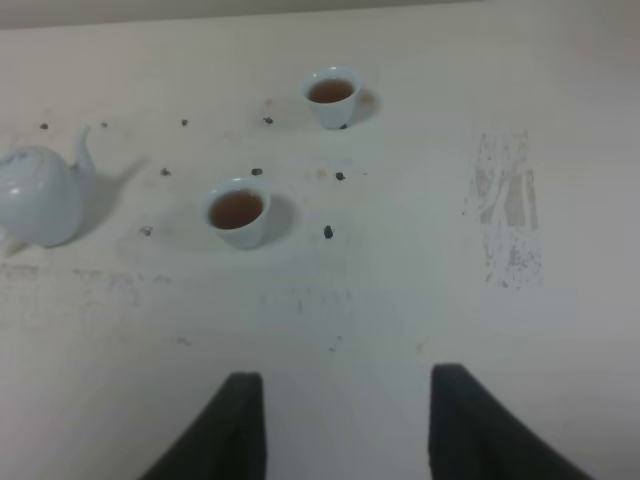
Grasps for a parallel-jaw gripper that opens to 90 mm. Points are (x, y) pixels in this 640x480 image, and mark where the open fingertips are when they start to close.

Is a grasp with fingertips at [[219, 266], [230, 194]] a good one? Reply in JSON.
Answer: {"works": true}

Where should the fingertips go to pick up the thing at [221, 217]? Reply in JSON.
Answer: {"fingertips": [[195, 242], [288, 209]]}

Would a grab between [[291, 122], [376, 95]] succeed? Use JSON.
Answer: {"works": true}

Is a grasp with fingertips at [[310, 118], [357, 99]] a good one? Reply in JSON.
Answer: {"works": false, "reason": "too_narrow"}

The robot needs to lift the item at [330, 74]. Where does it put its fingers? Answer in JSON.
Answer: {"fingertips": [[293, 115], [375, 101]]}

